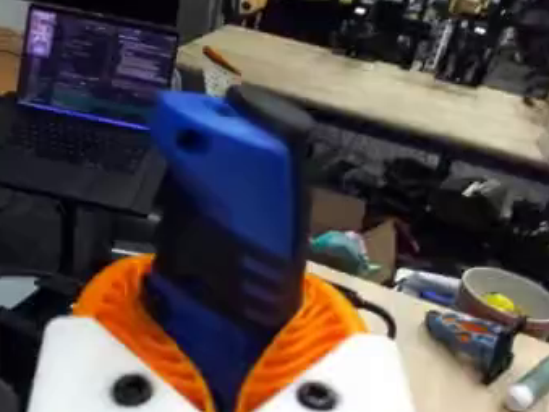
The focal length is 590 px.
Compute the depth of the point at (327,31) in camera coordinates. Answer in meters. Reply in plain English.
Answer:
The range from the camera to the point at (327,31) is 3.727 m.
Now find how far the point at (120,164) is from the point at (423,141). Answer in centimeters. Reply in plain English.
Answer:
The point at (120,164) lies at a distance from the point at (423,141) of about 132.4 cm.
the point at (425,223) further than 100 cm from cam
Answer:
yep
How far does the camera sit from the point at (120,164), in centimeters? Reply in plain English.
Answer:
Looking through the camera, the point at (120,164) is about 106.4 cm away.
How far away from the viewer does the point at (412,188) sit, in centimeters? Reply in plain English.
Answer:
Measured from the camera, the point at (412,188) is 268.5 cm away.
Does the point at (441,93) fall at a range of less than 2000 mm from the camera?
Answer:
nope
